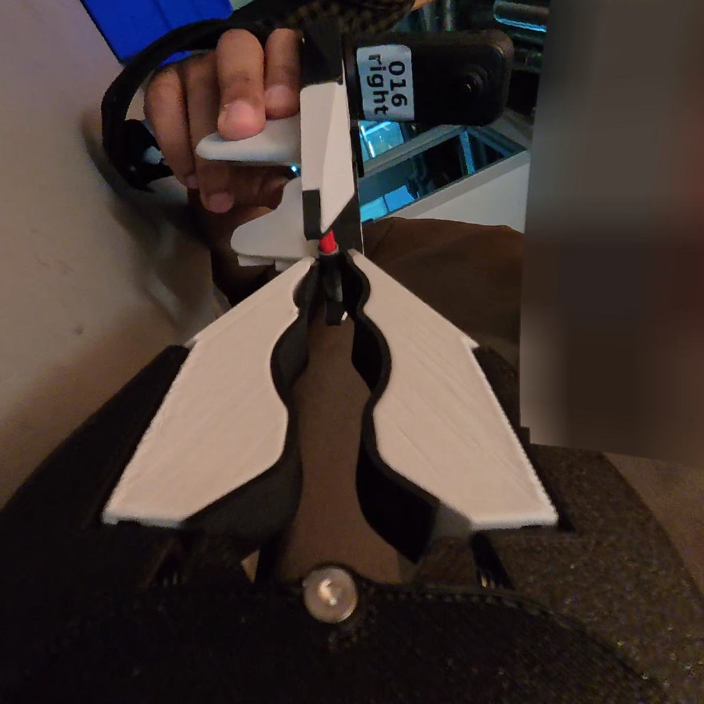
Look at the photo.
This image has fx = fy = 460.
From the lens, the spot at pixel (410, 392) is about three inches away.
Of the spot at pixel (78, 364) and the spot at pixel (304, 497), the lower depth value goes to the spot at pixel (78, 364).
The camera's distance to the spot at pixel (514, 169) is greater than its distance to the spot at pixel (128, 349) by one hundred fourteen inches.
Measured point to point, the spot at pixel (78, 364) and the spot at pixel (514, 169) are one hundred thirty-four inches apart.
